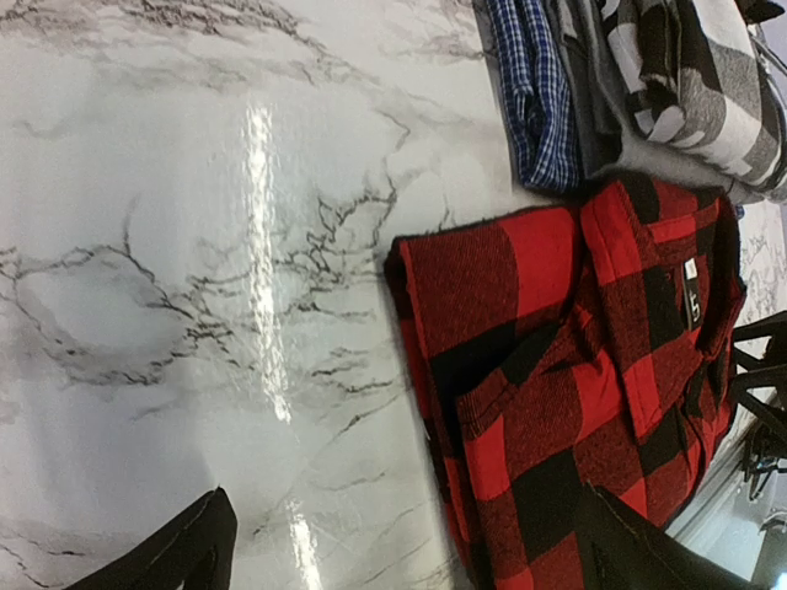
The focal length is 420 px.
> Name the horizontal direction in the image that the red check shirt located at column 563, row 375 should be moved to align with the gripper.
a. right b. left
b
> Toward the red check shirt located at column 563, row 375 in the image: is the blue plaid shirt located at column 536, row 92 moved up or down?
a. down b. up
a
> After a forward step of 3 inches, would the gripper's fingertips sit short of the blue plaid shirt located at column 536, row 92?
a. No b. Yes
b
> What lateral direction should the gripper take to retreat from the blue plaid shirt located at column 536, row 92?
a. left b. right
a
